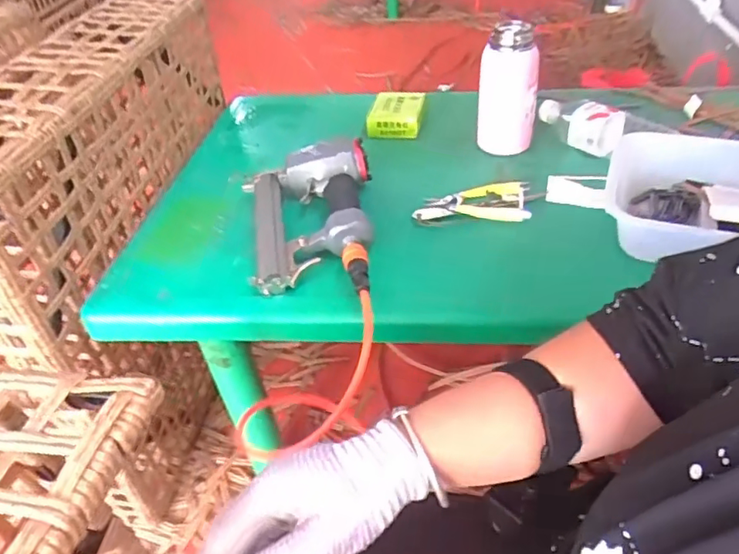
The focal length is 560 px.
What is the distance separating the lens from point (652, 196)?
0.652 metres

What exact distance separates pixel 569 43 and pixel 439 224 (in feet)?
4.210

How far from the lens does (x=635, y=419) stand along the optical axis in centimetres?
33.9

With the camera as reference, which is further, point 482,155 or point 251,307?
point 482,155

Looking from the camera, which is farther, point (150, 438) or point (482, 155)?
point (150, 438)

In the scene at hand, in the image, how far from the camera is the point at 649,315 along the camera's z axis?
0.344 metres

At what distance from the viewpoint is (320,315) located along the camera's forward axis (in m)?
0.608

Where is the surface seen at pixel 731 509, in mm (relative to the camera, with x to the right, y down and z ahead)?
(131, 84, 192)

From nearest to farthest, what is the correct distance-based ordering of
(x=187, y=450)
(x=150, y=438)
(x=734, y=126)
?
1. (x=734, y=126)
2. (x=150, y=438)
3. (x=187, y=450)

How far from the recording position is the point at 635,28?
167.8 centimetres

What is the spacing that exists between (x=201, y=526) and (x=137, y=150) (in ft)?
1.989

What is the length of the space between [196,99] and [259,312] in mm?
518

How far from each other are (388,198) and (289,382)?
0.556m

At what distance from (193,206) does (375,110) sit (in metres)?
0.292

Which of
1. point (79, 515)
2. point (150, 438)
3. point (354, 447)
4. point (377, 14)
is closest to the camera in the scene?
point (79, 515)

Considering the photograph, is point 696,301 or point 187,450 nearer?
point 696,301

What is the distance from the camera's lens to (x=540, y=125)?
0.778 m

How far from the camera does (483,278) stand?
1.980 feet

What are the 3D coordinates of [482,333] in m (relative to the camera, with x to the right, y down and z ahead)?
(0.117, 0.059, 0.568)

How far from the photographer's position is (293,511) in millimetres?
311

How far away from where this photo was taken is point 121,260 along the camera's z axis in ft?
2.249

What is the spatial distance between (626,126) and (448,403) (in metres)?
0.517

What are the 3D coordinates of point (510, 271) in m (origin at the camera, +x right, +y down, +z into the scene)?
(0.156, -0.006, 0.603)
